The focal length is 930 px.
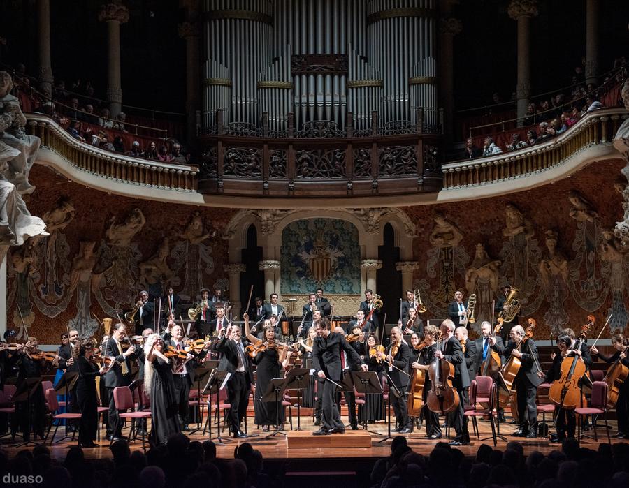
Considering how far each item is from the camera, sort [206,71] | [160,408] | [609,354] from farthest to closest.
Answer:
[206,71]
[609,354]
[160,408]

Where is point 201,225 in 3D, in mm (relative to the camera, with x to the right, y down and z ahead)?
(-2078, -347, 17203)

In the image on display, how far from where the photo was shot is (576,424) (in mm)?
11406

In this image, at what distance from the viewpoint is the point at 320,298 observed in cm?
1548

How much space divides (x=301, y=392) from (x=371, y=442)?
3.38 metres

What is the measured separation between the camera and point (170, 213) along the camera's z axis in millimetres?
16984

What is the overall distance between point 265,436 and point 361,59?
8.30 metres

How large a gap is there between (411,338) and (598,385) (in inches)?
86.0

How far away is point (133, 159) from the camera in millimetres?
15484

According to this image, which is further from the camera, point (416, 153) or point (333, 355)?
point (416, 153)

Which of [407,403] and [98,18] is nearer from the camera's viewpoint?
[407,403]

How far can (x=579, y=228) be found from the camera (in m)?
15.4

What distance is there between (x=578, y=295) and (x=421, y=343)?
5547 millimetres

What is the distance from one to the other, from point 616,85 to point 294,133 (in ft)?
19.5

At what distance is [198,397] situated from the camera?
1109 centimetres

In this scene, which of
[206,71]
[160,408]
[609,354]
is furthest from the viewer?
[206,71]

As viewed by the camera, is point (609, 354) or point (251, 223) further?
point (251, 223)

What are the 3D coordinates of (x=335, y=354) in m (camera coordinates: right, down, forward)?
(0.24, 1.26, 10.69)

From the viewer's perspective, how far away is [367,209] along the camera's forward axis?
1741 cm

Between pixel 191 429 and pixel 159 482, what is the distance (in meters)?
7.27

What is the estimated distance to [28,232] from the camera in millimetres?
10570

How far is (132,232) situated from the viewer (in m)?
16.4

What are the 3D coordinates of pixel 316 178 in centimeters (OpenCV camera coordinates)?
(3, -118, 1677)
